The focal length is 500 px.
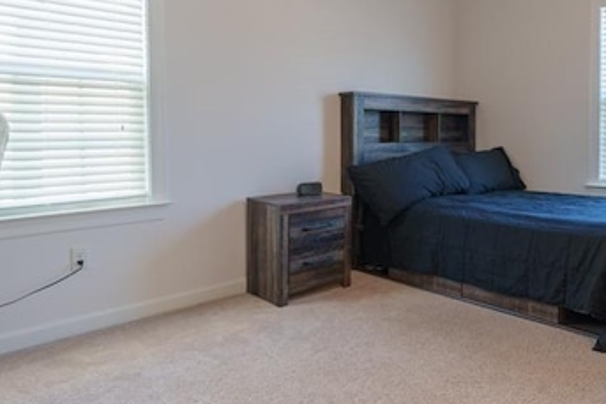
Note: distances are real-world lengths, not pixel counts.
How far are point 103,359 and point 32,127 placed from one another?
3.80ft

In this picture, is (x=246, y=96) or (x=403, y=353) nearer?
(x=403, y=353)

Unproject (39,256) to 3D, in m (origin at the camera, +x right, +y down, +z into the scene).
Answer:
(-1.23, 0.24, 2.81)

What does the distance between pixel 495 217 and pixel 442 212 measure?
39 cm

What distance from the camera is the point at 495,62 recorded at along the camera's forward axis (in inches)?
167

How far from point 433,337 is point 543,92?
8.18 feet

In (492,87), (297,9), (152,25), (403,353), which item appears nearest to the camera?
(403,353)

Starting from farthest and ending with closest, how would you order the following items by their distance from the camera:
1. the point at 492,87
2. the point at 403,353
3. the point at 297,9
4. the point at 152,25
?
the point at 492,87, the point at 297,9, the point at 152,25, the point at 403,353

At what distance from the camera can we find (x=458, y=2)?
453 cm

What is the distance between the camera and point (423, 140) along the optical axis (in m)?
4.25

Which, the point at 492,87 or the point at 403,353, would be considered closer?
the point at 403,353

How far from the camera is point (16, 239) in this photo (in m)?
2.74

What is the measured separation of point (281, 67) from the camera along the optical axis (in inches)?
137

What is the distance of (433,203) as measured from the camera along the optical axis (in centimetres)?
333

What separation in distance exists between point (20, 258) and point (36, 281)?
137 mm

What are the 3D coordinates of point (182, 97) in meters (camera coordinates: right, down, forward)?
(-0.68, -0.63, 3.12)

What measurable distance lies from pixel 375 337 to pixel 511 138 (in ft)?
8.23

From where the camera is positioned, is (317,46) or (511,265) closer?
(511,265)

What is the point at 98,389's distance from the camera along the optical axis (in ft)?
7.66

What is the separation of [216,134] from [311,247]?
3.01ft

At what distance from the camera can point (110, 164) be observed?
2.98 meters

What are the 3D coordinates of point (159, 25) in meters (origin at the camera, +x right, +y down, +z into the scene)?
(-0.78, -1.01, 2.99)

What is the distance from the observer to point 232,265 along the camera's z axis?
3439 mm
